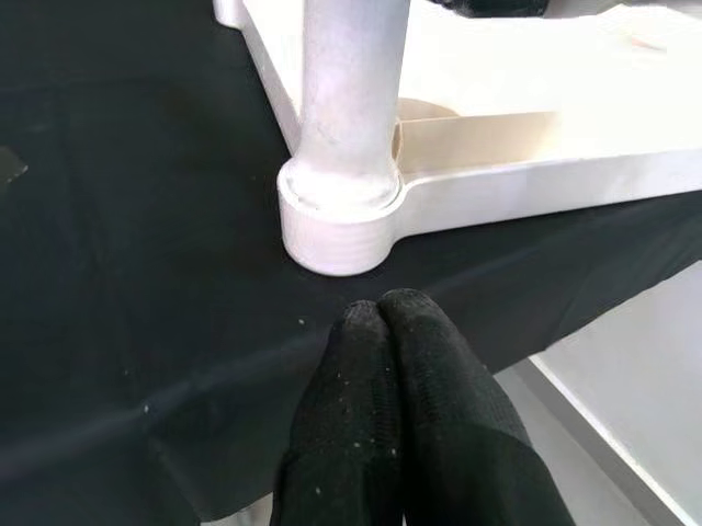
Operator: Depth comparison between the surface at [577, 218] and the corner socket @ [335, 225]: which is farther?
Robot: When the surface at [577, 218] and the corner socket @ [335, 225] are compared by camera distance, the farther is the surface at [577, 218].
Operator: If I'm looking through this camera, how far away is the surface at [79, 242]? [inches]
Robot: Along the camera's viewing axis, the surface at [79, 242] is 8.5 in out.
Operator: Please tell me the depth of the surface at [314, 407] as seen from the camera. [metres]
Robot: Looking through the camera, the surface at [314, 407] is about 0.065 m away.
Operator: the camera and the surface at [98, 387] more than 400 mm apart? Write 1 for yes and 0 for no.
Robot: 0
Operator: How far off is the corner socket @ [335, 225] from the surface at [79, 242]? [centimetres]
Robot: Between the surface at [79, 242] and the corner socket @ [335, 225], the distance is 12.8 cm.
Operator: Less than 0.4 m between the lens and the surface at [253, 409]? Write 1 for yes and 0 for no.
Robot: 1
